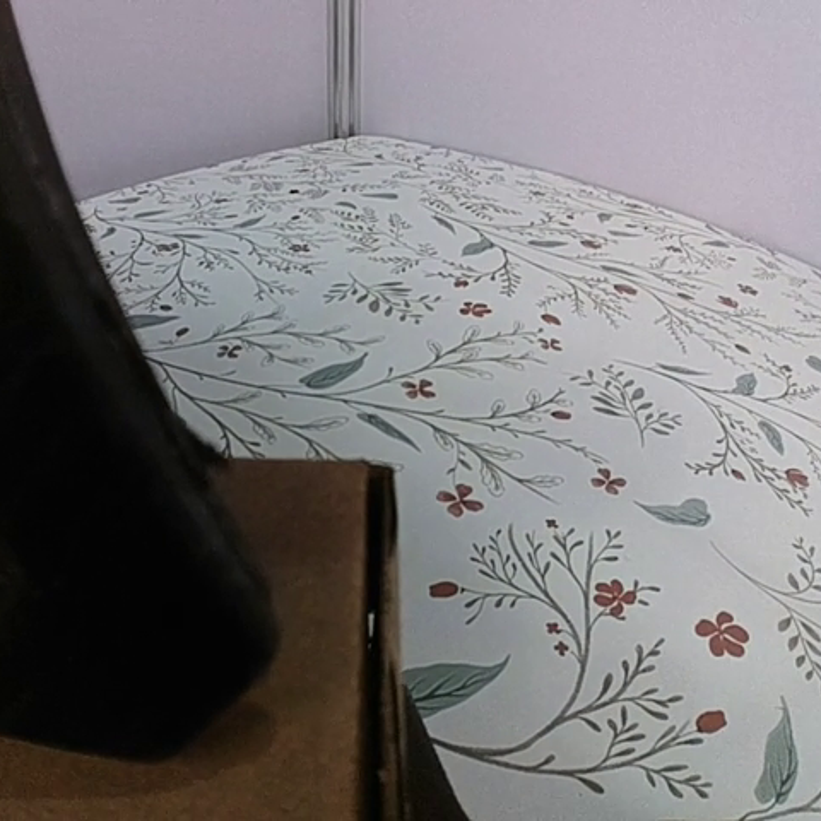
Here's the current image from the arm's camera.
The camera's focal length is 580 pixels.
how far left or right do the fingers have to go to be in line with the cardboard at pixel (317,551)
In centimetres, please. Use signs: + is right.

-0.5

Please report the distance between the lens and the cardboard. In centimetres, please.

5.3

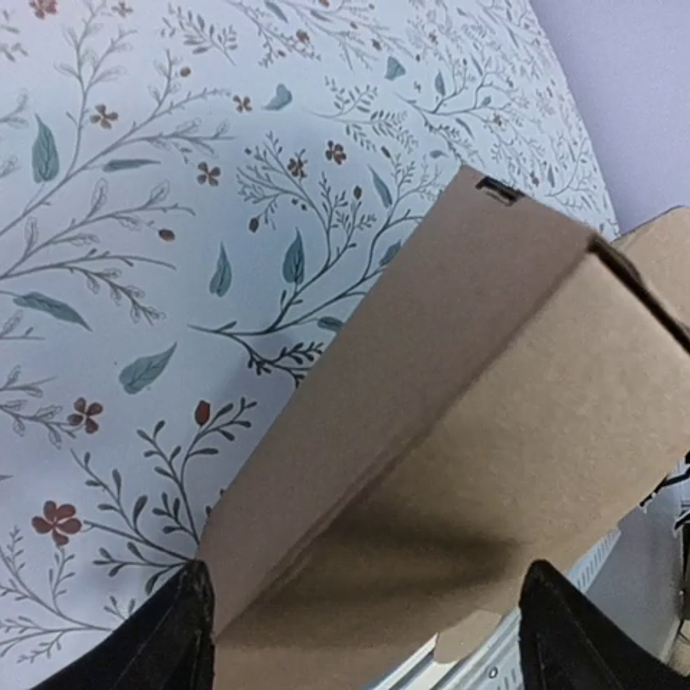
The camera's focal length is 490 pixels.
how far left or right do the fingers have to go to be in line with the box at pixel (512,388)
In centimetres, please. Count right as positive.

2.3

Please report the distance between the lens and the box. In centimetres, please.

7.6

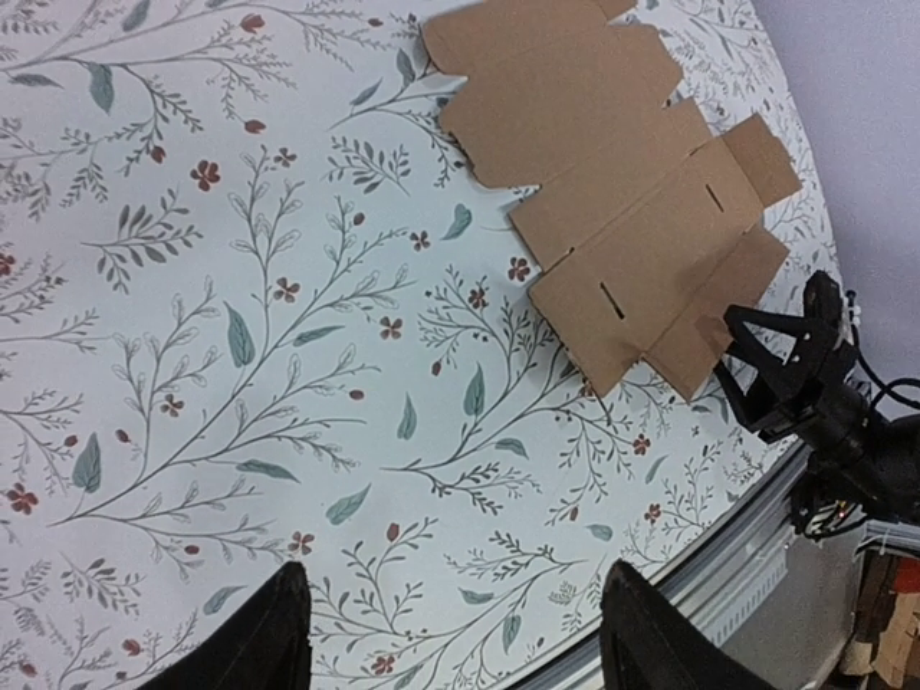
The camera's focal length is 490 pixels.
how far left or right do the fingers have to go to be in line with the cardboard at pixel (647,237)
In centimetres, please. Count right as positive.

15.0

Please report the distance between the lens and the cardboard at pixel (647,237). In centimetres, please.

36.3

